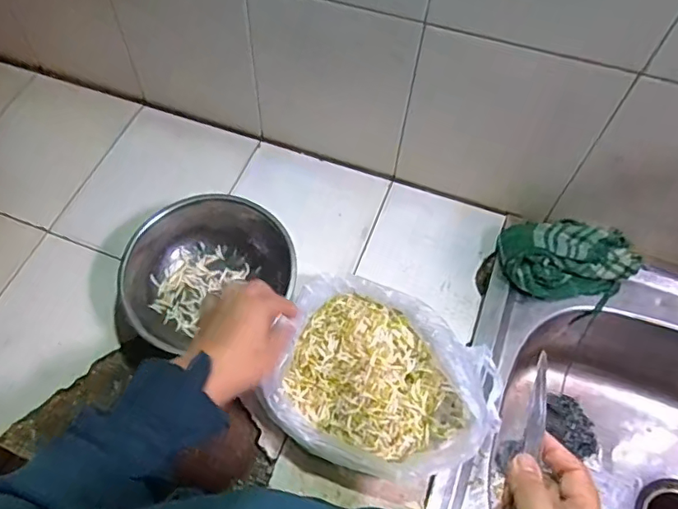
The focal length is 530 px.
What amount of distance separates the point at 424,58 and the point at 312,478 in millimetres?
457

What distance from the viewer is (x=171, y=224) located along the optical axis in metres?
0.623

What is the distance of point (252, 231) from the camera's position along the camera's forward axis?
0.667 meters

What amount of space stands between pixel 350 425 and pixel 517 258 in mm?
279

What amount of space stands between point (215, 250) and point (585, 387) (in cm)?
54.8

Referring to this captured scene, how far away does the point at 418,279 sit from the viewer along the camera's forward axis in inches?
26.23

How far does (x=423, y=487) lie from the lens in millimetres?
544

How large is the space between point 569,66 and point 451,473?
0.427 m

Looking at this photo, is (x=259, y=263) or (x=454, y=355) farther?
(x=259, y=263)

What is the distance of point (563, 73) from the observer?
568mm

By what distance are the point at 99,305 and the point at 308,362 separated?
285mm

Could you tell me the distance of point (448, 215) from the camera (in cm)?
71.2

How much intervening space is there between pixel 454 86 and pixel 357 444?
398 mm

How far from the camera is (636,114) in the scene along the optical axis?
0.551 metres

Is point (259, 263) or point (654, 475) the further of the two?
point (654, 475)

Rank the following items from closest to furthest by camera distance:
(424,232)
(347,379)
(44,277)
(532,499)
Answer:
(532,499) < (347,379) < (44,277) < (424,232)

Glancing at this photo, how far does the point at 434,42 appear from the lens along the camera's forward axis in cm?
57.6

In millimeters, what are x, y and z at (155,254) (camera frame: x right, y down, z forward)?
(-219, 0, 618)

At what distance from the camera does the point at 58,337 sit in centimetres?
61.6

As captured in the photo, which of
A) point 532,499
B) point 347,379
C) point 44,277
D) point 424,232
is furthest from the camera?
point 424,232

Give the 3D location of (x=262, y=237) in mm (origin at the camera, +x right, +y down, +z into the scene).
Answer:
(-98, -21, 665)

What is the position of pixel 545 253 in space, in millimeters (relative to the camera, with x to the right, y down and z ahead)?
(237, -1, 643)
